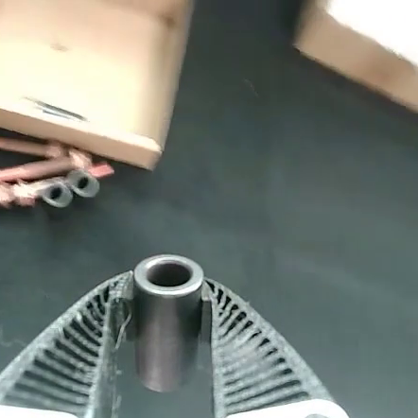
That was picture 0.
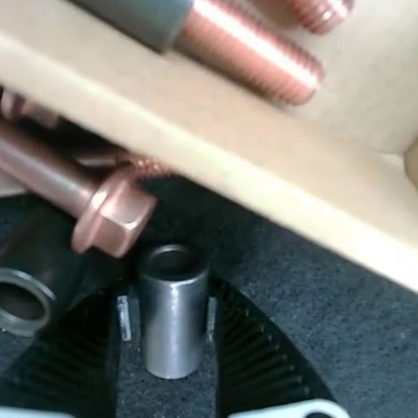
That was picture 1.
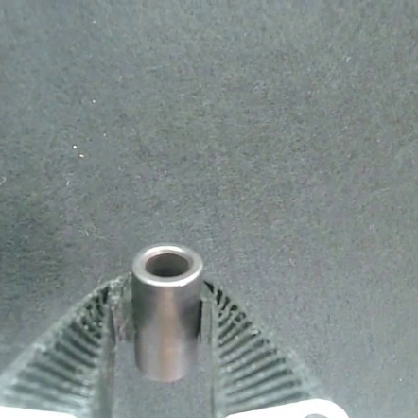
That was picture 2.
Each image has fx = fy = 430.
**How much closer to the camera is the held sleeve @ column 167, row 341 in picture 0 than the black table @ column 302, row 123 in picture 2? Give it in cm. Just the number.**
8.8

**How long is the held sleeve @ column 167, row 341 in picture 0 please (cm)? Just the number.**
4.2

